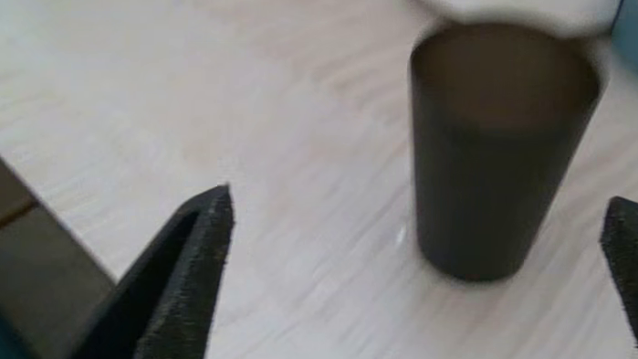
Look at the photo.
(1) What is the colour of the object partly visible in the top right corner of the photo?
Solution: The object in the top right corner is blue.
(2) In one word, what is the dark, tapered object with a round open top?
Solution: Cup
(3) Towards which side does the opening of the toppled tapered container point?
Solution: It is upright, not toppled.
(4) Camera distance of pixel (528, 304)? Tell me briefly.
Solution: Depth: 28.7 centimetres.
(5) camera to pixel (155, 136) distance pls
Tell me briefly.
Solution: About 40.0 centimetres from the camera.
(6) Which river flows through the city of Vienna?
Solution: The Danube
(7) Tell me whether the cup at (495, 145) is closer to the camera than pixel (104, 150). Reply YES or NO.
Solution: YES
(8) Is pixel (378, 254) in excess of 50 centimetres from the lens? Reply YES or NO.
Solution: NO
